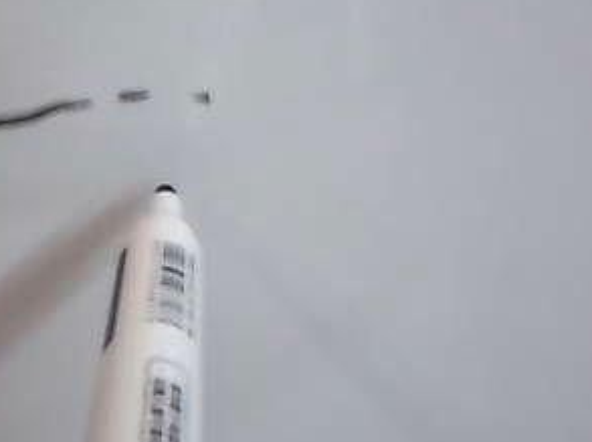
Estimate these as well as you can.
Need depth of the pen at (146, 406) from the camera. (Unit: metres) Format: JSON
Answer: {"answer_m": 0.112}
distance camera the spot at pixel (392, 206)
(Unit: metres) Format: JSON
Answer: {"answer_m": 0.272}
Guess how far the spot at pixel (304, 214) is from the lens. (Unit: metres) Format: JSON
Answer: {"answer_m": 0.266}
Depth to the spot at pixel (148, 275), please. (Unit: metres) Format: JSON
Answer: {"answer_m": 0.140}
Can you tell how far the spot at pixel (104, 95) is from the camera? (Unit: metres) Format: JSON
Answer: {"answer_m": 0.259}
